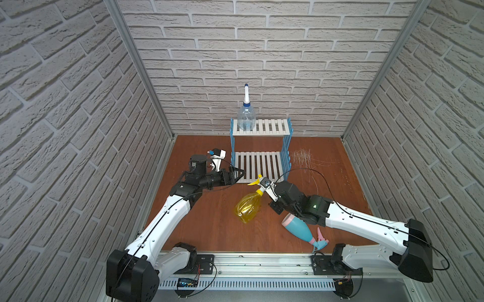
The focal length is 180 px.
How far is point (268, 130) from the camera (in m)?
0.871
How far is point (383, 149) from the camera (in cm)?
91.4
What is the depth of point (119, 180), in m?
0.775
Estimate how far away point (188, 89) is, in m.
1.009
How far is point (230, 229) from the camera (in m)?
0.850
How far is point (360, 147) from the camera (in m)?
1.112
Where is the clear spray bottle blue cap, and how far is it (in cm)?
(246, 117), 88.8 cm
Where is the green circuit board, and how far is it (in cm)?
(182, 282), 73.5 cm
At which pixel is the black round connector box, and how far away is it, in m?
(344, 288), 0.717 m
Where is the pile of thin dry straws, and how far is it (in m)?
(303, 156), 1.123 m
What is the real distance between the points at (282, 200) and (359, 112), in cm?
84.1
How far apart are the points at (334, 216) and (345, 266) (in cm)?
28.6
